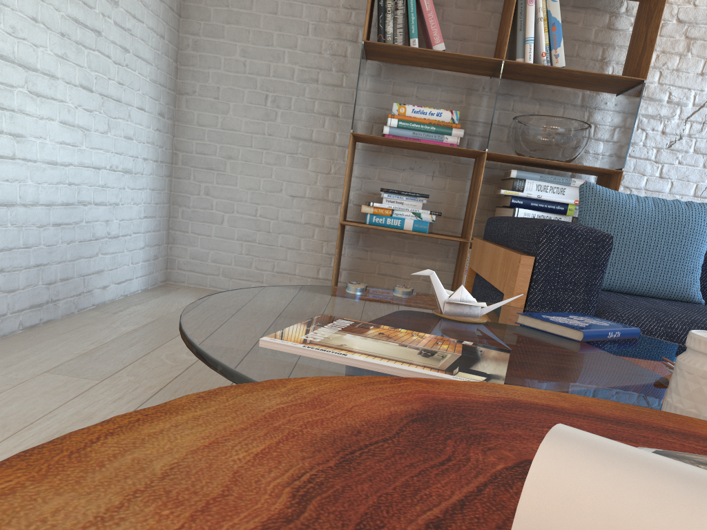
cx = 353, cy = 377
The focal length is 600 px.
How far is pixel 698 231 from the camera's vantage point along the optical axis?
2234 mm

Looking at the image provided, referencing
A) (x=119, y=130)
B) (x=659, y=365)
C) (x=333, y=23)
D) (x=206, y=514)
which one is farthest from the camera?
(x=333, y=23)

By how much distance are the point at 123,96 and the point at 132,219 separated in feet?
1.83

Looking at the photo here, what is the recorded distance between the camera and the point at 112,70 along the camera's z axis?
2.54 metres

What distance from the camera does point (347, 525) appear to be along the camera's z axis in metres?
0.32

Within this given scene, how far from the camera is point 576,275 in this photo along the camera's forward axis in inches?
65.2

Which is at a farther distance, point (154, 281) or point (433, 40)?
point (154, 281)

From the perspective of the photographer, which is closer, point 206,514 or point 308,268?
point 206,514

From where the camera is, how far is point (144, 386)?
1.80m

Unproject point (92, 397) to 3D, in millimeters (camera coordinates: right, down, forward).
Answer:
(-719, 55, 1660)

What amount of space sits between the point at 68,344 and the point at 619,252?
6.65ft

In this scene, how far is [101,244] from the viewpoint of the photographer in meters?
2.69

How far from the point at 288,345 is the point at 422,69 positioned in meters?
2.91

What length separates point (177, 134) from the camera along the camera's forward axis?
3.35 metres

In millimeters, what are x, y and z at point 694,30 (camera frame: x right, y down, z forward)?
(1733, -1759, 3055)

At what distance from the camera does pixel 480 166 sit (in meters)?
2.94

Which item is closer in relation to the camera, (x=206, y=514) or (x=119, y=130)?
(x=206, y=514)

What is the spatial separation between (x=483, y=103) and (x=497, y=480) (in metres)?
3.25

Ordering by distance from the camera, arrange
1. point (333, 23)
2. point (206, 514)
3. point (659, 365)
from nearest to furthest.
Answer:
point (206, 514), point (659, 365), point (333, 23)

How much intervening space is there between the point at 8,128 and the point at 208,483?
2078 mm

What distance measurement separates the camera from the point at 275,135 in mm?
3315

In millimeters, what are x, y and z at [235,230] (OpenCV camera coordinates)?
(-679, -844, 3470)

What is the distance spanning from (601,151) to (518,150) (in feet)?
1.82
